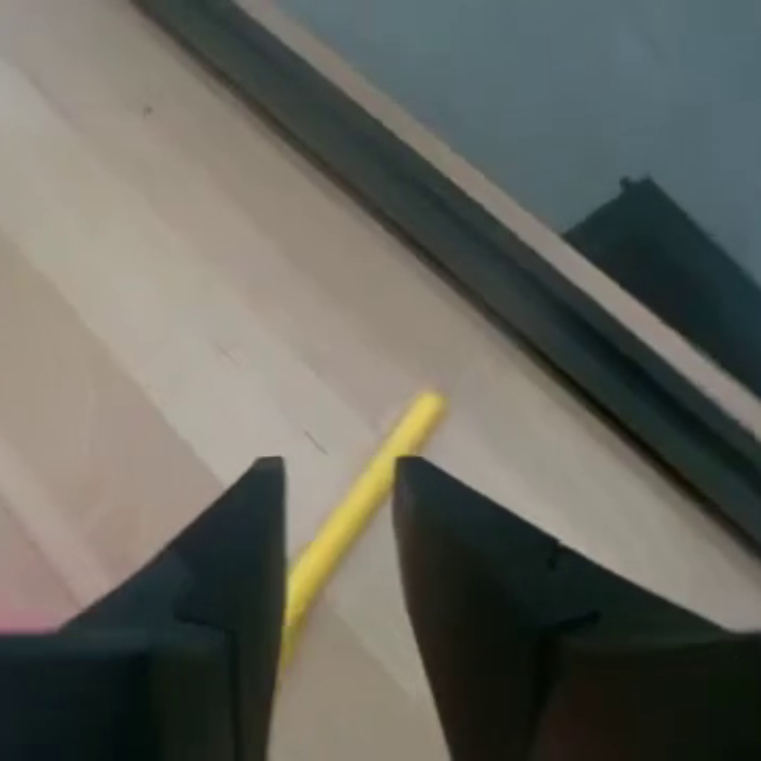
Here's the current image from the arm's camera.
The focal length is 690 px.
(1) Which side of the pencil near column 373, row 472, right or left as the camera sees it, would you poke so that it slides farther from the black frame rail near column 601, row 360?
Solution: right
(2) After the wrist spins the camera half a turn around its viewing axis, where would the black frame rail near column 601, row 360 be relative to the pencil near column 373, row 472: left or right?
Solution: left
